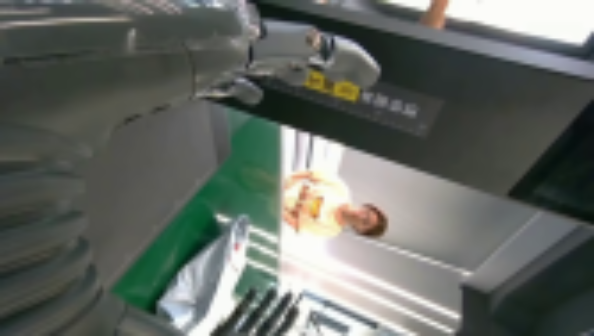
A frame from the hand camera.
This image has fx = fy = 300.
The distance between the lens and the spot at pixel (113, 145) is 0.296 m.
